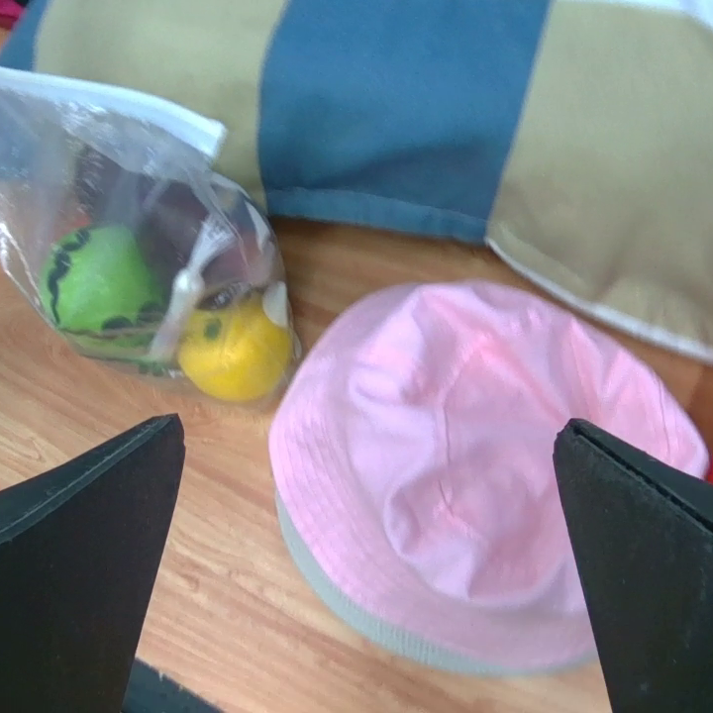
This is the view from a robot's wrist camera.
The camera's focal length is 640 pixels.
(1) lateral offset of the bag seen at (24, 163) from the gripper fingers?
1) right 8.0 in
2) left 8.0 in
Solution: 2) left 8.0 in
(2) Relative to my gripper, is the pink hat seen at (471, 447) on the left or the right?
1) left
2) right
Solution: 2) right
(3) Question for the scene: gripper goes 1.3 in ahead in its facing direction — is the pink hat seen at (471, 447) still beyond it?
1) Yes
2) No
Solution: 1) Yes
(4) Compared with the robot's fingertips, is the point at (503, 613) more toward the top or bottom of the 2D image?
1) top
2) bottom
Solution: 2) bottom
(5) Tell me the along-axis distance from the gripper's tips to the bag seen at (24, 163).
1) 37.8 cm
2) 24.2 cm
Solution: 2) 24.2 cm
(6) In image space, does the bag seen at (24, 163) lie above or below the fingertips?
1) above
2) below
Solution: 1) above
